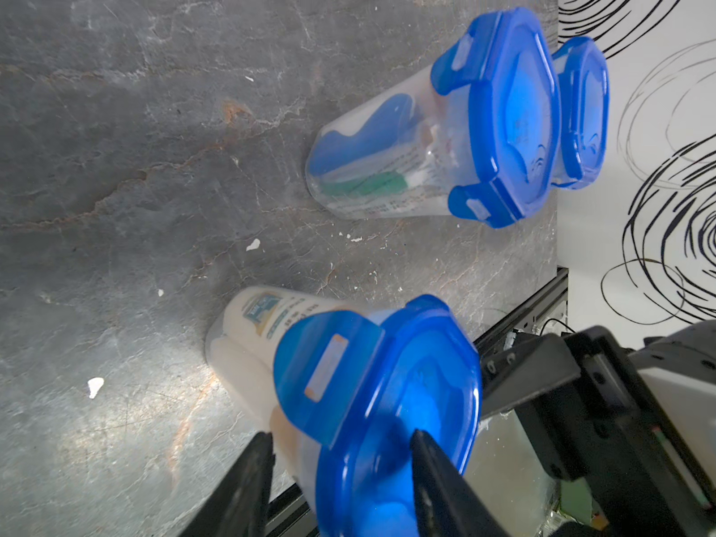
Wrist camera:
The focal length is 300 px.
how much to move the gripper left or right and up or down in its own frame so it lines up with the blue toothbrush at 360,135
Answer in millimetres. In the tool frame, pointing the fingers straight at the blue toothbrush at 360,135 calls for a shift of 13 mm right and 75 mm up.
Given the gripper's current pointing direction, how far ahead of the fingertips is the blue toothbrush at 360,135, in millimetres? Ignoring sideways offset, the blue toothbrush at 360,135 is ahead of the fingertips along the gripper's axis by 140 mm.
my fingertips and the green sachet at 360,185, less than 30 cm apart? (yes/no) yes
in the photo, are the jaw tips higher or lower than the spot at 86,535 The jaw tips are higher in the photo.
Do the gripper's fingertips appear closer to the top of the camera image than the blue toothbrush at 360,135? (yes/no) No.
